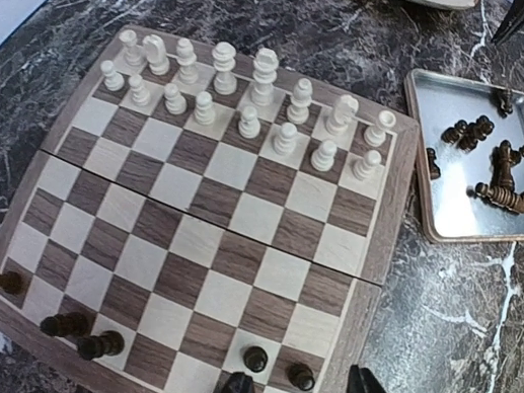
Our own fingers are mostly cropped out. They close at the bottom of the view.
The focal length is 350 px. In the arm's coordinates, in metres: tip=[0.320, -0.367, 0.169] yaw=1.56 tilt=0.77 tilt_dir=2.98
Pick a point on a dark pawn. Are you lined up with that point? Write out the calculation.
Dark pawn: at (73, 323)
Spot straight below the gripper: (273, 349)
Error right in the picture ≈ -0.132 m
Error up in the picture ≈ 0.009 m
Picture right, in the arm's axes = (cos(yaw), sin(yaw)) = (cos(1.56), sin(1.56)) = (0.011, 1.000)
Picture up, in the arm's axes = (-sin(yaw), cos(yaw)) = (-1.000, 0.011)
Move = error right × picture right + error up × picture up = -0.132 × (0.011, 1.000) + 0.009 × (-1.000, 0.011) = (-0.010, -0.132) m
New position = tip + move = (0.320, -0.367) + (-0.010, -0.132) = (0.310, -0.499) m
Distance to move = √((-0.010)² + (-0.132)²) = 0.132 m
Lined up (within 0.02 m)? 0.132 ≥ 0.02, so no
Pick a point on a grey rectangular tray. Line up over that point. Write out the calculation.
Grey rectangular tray: at (442, 100)
Spot straight below the gripper: (273, 349)
Error right in the picture ≈ 0.169 m
Error up in the picture ≈ 0.220 m
Picture right, in the arm's axes = (cos(yaw), sin(yaw)) = (cos(1.56), sin(1.56)) = (0.011, 1.000)
Picture up, in the arm's axes = (-sin(yaw), cos(yaw)) = (-1.000, 0.011)
Move = error right × picture right + error up × picture up = 0.169 × (0.011, 1.000) + 0.220 × (-1.000, 0.011) = (-0.218, 0.171) m
New position = tip + move = (0.320, -0.367) + (-0.218, 0.171) = (0.102, -0.196) m
Distance to move = √((-0.218)² + 0.171²) = 0.277 m
Lined up to begin with (within 0.02 m)? 0.277 ≥ 0.02, so no
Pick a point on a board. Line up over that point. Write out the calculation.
Board: at (202, 244)
Spot straight below the gripper: (273, 349)
Error right in the picture ≈ -0.048 m
Error up in the picture ≈ 0.068 m
Picture right, in the arm's axes = (cos(yaw), sin(yaw)) = (cos(1.56), sin(1.56)) = (0.011, 1.000)
Picture up, in the arm's axes = (-sin(yaw), cos(yaw)) = (-1.000, 0.011)
Move = error right × picture right + error up × picture up = -0.048 × (0.011, 1.000) + 0.068 × (-1.000, 0.011) = (-0.069, -0.047) m
New position = tip + move = (0.320, -0.367) + (-0.069, -0.047) = (0.251, -0.414) m
Distance to move = √((-0.069)² + (-0.047)²) = 0.083 m
Lined up to begin with (within 0.02 m)? 0.083 ≥ 0.02, so no
